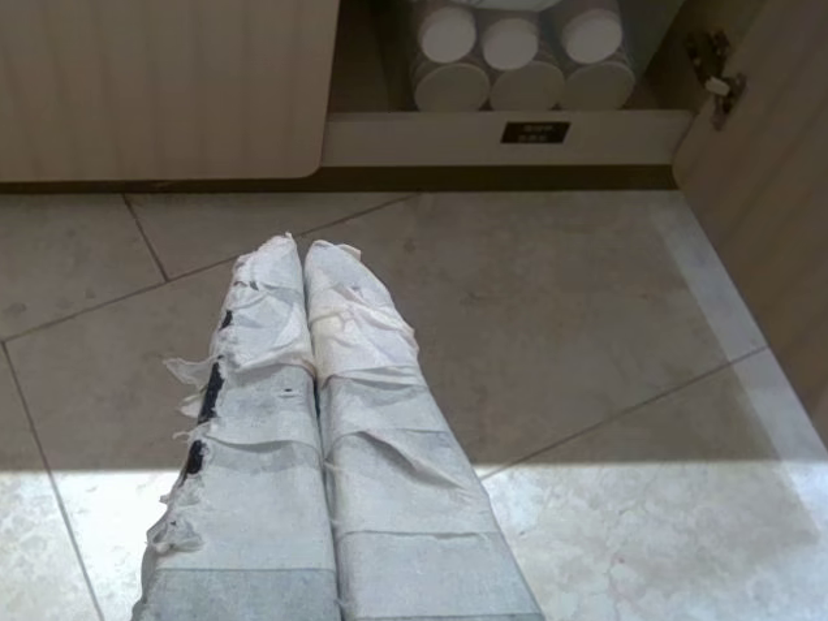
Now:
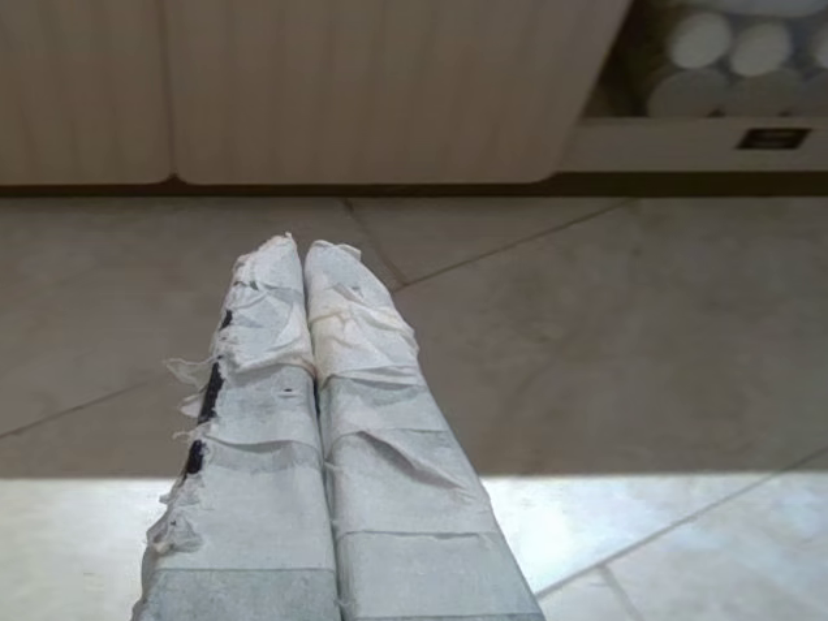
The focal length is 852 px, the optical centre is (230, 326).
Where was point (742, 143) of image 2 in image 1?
[504, 137]
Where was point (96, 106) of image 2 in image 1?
out of view
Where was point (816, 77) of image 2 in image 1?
[578, 71]
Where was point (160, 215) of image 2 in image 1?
out of view
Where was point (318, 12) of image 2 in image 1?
[31, 9]
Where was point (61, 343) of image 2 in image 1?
out of view
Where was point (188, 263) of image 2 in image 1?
out of view
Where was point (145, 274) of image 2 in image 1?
out of view
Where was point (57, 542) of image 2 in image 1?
out of view
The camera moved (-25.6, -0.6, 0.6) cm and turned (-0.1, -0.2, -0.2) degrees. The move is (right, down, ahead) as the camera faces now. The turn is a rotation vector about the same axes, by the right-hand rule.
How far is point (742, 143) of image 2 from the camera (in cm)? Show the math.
Match in image 1: (504, 137)
Lens distortion: small
Corrected for the turn = (504, 137) rotated by (0.1, 0.2, 0.2) degrees = (508, 136)
Shift in x = 508 - 742 = -234 px
Pixels from centre = 508 - 230 = 278 px
Depth = (focal length · move right - pixels from centre · move ahead) / shift = (852 · (-25.6) - 278 · 0.6) / (-234) = (-21811.2 - 166.8) / (-234) = -21978 / (-234) = 93.9 cm
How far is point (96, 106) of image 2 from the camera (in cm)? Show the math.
Match in image 1: out of view, so can't triangulate
Depth by eye ≈ 84.8 cm
